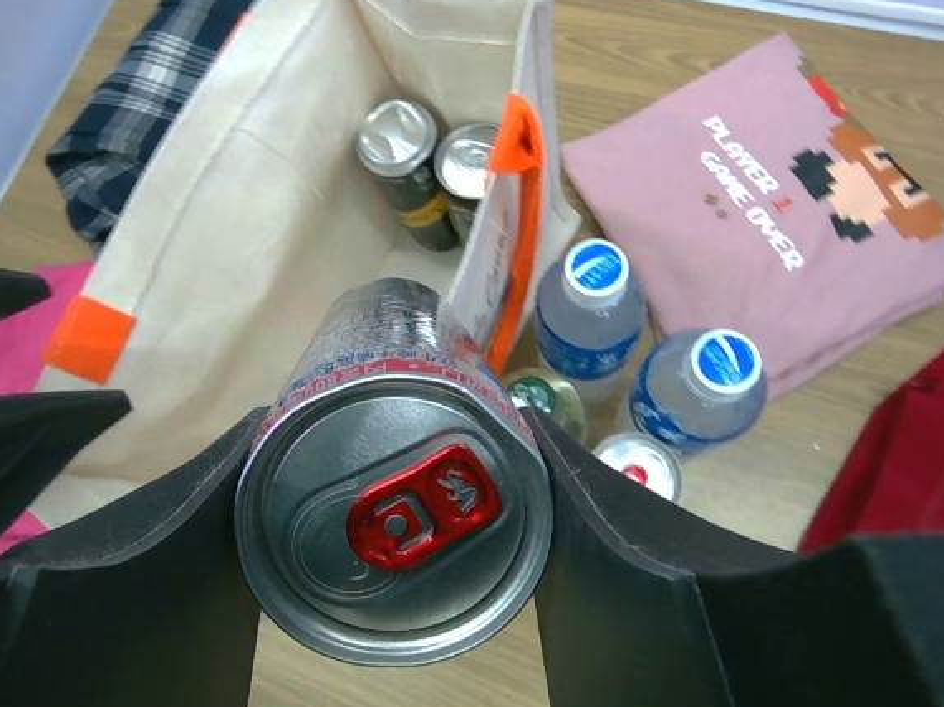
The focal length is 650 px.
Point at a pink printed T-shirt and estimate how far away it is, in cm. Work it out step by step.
Position in the image: (752, 186)
Edge pixels: (690, 83), (850, 350)
Size in the image = √((850 - 690)² + (350 - 83)²) = 311 px
True size ≈ 24.7 cm
Depth = focal length · true size / size in the image = 650 · 24.7 / 311 = 51.6 cm
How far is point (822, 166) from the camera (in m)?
0.49
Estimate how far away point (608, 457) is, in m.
0.36
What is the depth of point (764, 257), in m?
0.48
